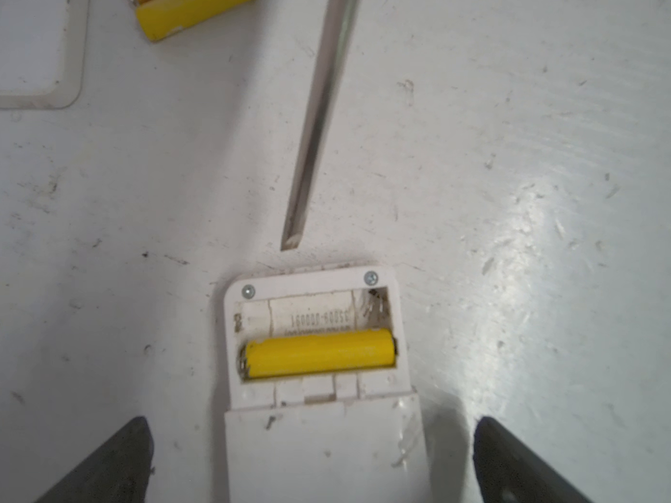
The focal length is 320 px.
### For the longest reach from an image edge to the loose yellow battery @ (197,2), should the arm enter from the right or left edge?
right

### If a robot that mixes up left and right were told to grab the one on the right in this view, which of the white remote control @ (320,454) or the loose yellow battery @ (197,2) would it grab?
the loose yellow battery

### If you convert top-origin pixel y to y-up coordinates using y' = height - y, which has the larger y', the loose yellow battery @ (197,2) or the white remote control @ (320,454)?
the loose yellow battery

